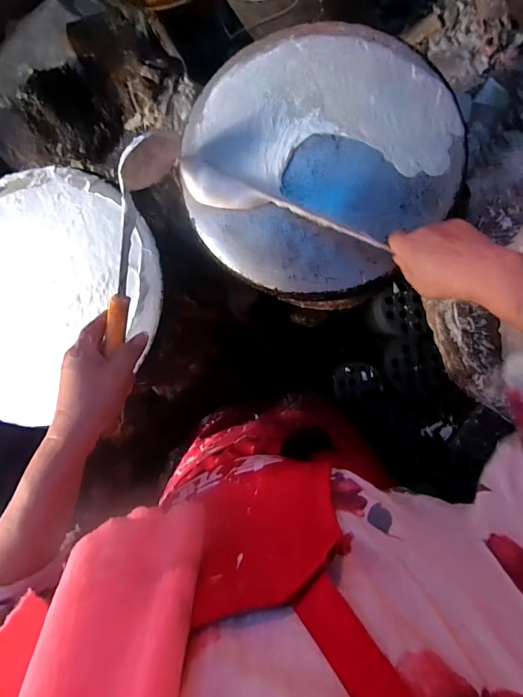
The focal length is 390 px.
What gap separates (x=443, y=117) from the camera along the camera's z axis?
454 mm

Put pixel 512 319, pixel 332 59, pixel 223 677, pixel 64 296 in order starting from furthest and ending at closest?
pixel 64 296 → pixel 332 59 → pixel 512 319 → pixel 223 677

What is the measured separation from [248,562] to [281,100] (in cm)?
52.5

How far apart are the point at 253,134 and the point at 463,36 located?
74.7cm

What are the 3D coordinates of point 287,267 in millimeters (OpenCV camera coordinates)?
(36, -111, 506)

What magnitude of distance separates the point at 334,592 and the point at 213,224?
17.54 inches

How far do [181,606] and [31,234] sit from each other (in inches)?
22.22

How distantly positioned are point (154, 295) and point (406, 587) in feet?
1.507

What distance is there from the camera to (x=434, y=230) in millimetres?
380

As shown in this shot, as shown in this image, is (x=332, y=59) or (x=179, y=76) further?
(x=179, y=76)

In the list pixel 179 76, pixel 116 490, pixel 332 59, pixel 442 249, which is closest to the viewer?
pixel 442 249

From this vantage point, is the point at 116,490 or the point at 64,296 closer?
the point at 64,296

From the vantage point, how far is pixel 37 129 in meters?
0.756

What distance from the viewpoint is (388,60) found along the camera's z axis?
1.529 feet

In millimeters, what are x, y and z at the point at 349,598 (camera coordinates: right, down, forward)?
(49, 134, 226)

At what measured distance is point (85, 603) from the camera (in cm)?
22.0

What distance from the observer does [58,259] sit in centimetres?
57.9

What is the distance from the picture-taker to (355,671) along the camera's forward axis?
0.615ft

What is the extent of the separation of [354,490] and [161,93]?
801 millimetres

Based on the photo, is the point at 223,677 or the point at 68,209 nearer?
the point at 223,677

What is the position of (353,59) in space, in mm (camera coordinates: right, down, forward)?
(124, -389, 472)

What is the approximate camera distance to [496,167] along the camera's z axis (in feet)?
1.821

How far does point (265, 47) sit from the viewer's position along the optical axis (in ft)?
1.666
